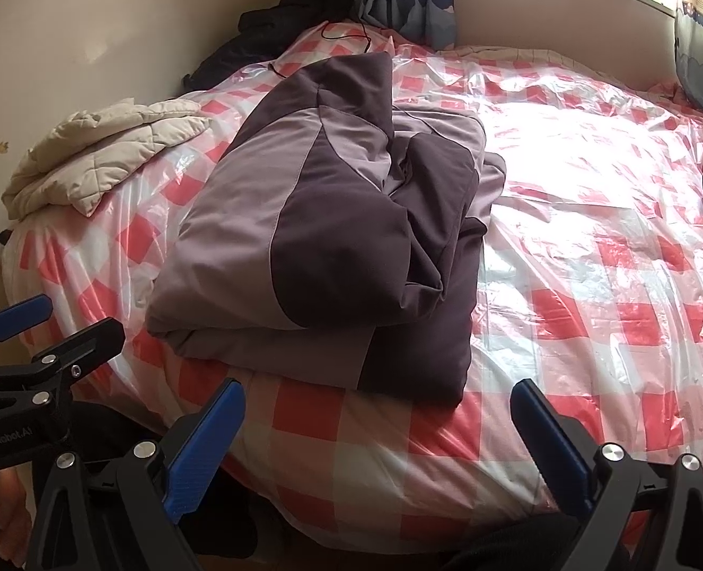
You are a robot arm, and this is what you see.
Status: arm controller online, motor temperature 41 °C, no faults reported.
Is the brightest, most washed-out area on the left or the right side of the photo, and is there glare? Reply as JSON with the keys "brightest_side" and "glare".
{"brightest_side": "right", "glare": true}

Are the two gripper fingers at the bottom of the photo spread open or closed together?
Spread open

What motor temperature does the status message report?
41 °C

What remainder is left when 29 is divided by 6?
The remainder is 5.

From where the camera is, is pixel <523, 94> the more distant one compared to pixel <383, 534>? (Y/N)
Y

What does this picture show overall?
A folded two-tone greyish-purple fabric item lies on a shiny red-and-white checked covering, with black and blue gripper fingers in the foreground.

